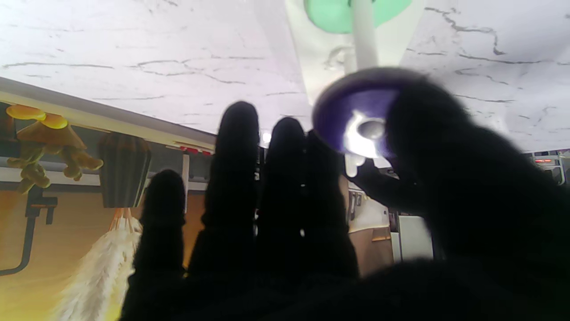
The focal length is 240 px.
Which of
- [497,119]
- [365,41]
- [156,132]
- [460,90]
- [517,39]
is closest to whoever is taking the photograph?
[365,41]

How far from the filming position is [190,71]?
10.51 inches

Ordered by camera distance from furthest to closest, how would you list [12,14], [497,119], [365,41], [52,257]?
1. [52,257]
2. [497,119]
3. [12,14]
4. [365,41]

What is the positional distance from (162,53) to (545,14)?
0.341 meters

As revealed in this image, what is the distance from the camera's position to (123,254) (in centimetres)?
60.1

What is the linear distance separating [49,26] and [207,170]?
64.2cm

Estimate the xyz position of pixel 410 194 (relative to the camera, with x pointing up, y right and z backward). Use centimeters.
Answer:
(-4.9, 19.7, -35.4)

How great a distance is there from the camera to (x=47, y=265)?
1.654 feet

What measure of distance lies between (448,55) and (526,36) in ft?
0.210

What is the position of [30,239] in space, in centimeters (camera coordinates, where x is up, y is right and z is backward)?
(-16.0, -50.3, -48.5)

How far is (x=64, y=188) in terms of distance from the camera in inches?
20.76

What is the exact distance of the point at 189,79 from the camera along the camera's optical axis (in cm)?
28.2

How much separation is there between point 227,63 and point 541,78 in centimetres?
38.4

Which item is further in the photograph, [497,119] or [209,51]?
[497,119]

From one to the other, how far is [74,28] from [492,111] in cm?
56.1

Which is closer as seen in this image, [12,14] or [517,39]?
[12,14]

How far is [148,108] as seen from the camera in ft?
1.160

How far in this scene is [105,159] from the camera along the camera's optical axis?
58.6cm

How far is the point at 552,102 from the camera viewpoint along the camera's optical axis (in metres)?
0.360

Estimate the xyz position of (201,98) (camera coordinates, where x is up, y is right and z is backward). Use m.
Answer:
(0.084, -0.102, -0.327)

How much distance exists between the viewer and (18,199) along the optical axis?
47.1 centimetres

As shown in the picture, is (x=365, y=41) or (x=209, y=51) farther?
(x=209, y=51)

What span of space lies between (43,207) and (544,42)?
827 mm
